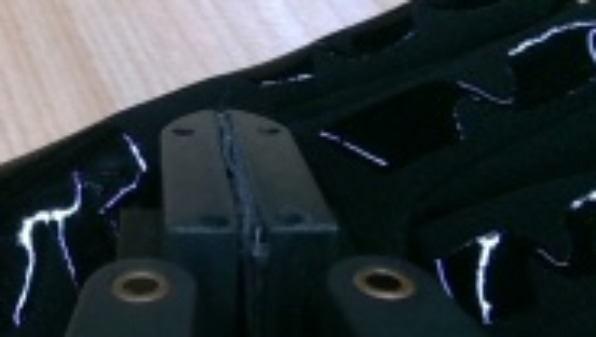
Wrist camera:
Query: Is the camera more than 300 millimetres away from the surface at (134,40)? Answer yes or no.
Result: No.
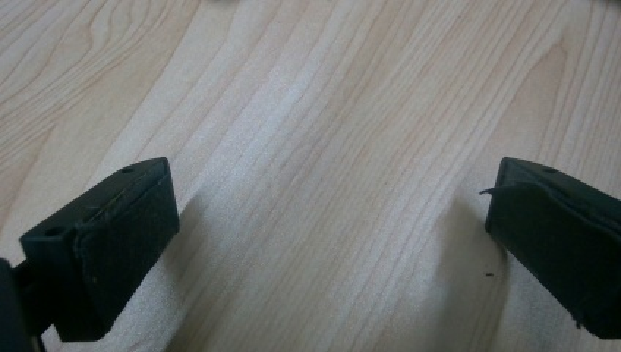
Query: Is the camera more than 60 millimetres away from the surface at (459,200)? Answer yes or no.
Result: Yes.
